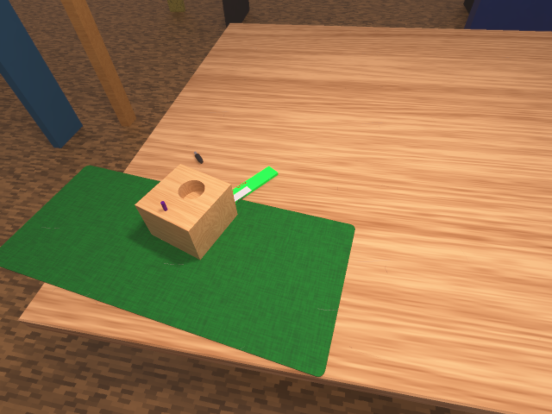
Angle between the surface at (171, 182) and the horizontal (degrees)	0
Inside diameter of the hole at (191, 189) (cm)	3.7
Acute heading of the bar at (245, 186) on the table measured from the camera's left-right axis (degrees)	43
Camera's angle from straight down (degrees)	41
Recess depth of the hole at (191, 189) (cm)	2.3
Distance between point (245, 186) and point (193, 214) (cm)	13.5
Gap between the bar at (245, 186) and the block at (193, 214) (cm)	1.0
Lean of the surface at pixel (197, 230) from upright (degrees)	0
